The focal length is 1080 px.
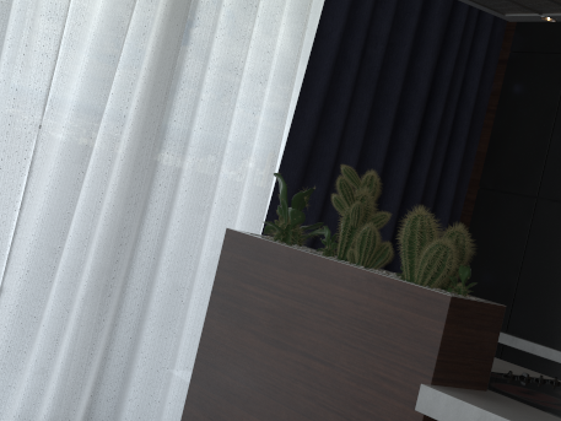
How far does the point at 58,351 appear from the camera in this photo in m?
3.82

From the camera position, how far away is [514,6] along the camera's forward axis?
3.18m

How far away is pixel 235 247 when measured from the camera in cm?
321

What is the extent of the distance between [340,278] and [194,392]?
73 centimetres

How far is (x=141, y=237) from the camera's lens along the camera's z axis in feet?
13.0

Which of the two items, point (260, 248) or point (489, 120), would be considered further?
point (489, 120)

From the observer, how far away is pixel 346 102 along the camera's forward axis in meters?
4.22

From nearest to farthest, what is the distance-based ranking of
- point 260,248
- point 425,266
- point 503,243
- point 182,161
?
point 425,266, point 260,248, point 182,161, point 503,243

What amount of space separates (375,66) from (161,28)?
0.89m

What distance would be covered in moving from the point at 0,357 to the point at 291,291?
1.29 metres

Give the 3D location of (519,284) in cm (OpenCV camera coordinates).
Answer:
(96, 30, 430)

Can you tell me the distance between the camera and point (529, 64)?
4483 millimetres

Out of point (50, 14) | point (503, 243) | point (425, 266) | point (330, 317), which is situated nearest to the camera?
point (425, 266)

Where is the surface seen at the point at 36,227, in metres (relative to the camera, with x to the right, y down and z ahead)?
(-0.82, 0.06, 3.76)

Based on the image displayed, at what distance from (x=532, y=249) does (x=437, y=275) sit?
185 cm

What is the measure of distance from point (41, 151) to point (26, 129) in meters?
0.09

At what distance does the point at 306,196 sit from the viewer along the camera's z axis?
3142 mm

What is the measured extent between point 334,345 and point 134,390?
59.5 inches

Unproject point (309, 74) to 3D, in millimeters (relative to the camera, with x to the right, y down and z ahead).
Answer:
(114, -522, 4150)

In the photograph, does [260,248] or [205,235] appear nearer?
[260,248]

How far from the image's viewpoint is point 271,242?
3.05m

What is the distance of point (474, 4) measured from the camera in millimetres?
3270

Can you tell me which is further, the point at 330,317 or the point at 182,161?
the point at 182,161
